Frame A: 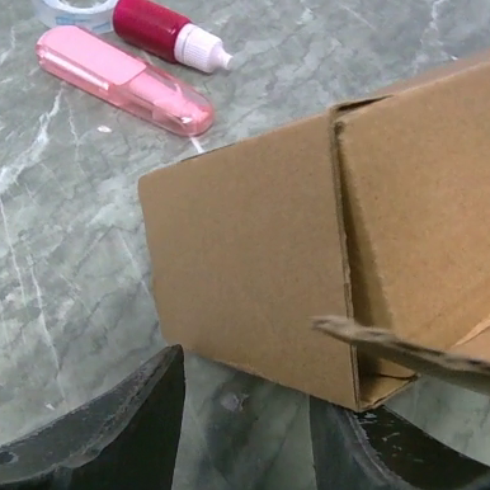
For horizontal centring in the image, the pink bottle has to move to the right.
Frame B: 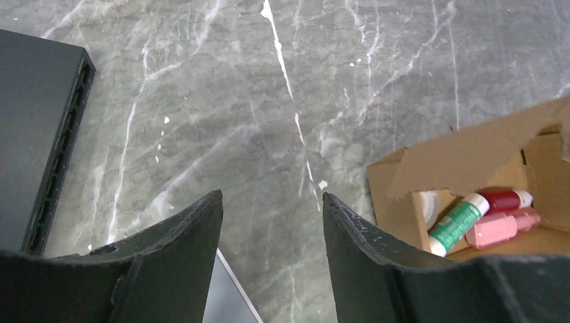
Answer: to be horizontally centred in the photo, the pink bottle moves left.
